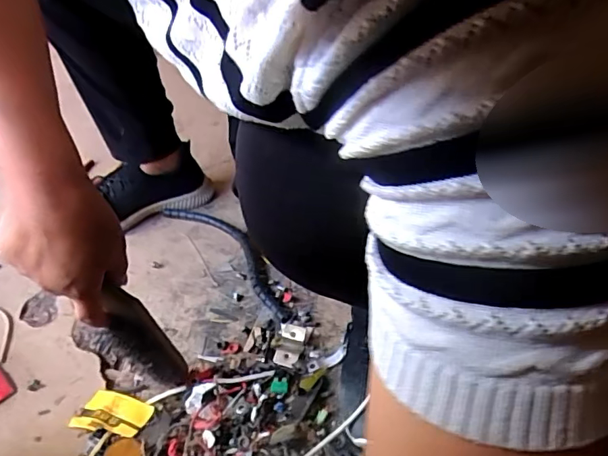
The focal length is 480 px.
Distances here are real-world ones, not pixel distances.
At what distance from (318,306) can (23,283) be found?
0.431 m

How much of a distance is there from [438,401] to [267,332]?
1.626 feet

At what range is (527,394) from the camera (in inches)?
4.90

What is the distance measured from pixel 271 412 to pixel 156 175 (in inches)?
17.88

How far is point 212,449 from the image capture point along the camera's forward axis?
48.5cm

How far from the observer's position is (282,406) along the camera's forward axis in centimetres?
51.5

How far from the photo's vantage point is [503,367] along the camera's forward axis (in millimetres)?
125

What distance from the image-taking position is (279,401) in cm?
51.9

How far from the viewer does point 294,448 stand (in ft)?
1.597

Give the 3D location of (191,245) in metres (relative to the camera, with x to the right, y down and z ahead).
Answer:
(-0.174, 0.028, 0.769)

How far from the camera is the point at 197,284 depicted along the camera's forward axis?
2.340 feet

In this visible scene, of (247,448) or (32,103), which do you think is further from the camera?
(247,448)

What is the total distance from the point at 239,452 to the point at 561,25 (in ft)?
1.568

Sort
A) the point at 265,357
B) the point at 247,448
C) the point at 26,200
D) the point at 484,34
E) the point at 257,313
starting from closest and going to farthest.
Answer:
the point at 484,34
the point at 26,200
the point at 247,448
the point at 265,357
the point at 257,313

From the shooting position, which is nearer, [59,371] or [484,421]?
[484,421]

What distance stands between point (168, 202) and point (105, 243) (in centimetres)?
43.0

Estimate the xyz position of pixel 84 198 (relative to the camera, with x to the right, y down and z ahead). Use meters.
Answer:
(-0.169, -0.023, 0.387)

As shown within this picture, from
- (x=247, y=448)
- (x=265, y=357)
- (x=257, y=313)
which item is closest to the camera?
(x=247, y=448)

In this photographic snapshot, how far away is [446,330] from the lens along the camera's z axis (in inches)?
5.18

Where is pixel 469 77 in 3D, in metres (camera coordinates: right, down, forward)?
(0.042, -0.039, 0.120)

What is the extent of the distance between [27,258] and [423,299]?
14.22 inches

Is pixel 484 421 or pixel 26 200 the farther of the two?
pixel 26 200

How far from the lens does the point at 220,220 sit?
0.796 meters
